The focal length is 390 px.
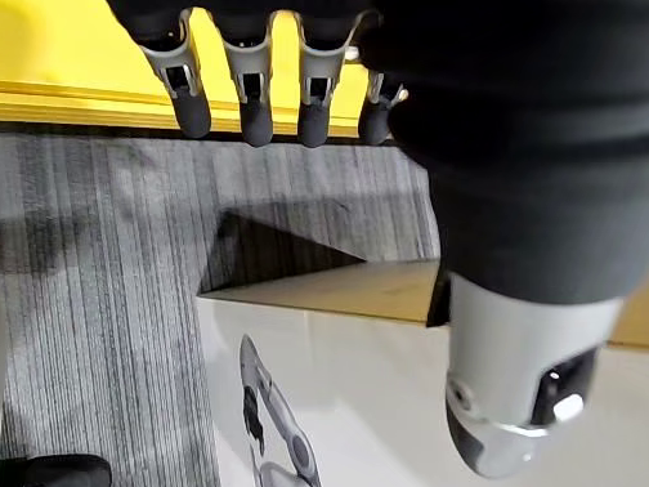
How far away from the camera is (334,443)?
0.305 meters

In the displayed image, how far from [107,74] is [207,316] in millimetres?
326

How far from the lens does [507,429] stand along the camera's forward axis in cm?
9.8

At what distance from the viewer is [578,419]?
15.9cm

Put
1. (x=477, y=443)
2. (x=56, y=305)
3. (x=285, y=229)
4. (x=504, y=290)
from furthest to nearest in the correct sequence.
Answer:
(x=285, y=229), (x=56, y=305), (x=477, y=443), (x=504, y=290)

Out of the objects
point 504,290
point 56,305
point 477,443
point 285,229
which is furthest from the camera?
point 285,229

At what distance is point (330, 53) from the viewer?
0.423 ft

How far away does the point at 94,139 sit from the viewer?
21.47 inches

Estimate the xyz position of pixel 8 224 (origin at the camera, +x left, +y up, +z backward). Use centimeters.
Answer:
(40.9, 2.4, -49.0)

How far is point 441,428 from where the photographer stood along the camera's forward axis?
0.217 meters

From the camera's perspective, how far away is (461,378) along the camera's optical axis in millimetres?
97

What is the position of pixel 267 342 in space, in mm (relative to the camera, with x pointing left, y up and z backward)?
(57, -97, -389)

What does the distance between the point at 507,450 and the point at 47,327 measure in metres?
0.566

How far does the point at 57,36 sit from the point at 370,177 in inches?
21.91

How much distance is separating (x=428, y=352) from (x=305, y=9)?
0.612 feet

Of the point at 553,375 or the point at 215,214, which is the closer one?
the point at 553,375

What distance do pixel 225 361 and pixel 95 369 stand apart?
0.180m

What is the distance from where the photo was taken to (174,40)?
0.369 feet

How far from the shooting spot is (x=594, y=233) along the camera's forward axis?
2.30 inches

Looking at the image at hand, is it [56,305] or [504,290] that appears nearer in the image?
[504,290]

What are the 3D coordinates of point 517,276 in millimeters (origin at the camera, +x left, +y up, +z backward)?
(-33, -6, -70)

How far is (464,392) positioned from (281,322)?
0.270 metres

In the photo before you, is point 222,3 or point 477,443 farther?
point 477,443
